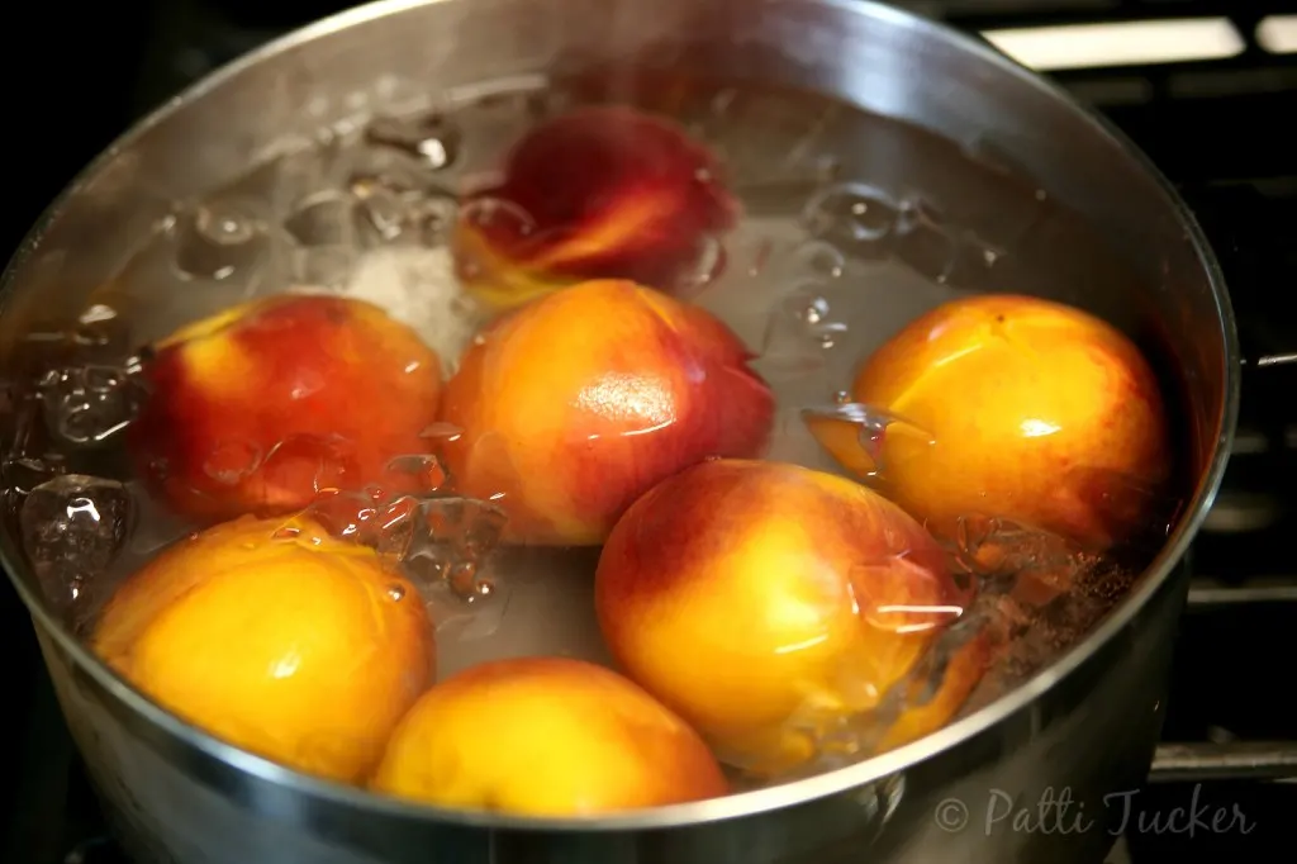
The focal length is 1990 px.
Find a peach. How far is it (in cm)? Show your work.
Location: (777, 607)
Edge pixels: (601, 558), (979, 667)
Span in pixels = sqrt((979 - 601)**2 + (667 - 558)**2) = 393 px
Actual span ~ 7.3 cm
Distance from the camera = focal length * actual span / span in pixels = 1990 * 7.3 / 393 = 37.0 cm
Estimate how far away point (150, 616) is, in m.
0.373
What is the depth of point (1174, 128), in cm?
53.8
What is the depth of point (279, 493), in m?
0.407
